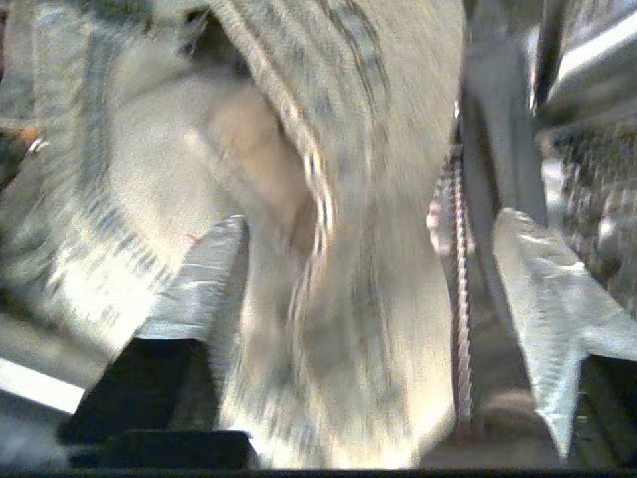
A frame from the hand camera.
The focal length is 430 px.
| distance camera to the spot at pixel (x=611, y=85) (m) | 0.391 |
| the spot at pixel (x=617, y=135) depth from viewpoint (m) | 0.381 |
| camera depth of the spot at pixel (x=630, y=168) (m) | 0.360 |
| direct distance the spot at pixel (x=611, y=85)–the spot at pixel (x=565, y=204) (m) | 0.127 |
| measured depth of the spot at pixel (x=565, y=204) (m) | 0.375 |
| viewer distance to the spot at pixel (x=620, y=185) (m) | 0.357 |
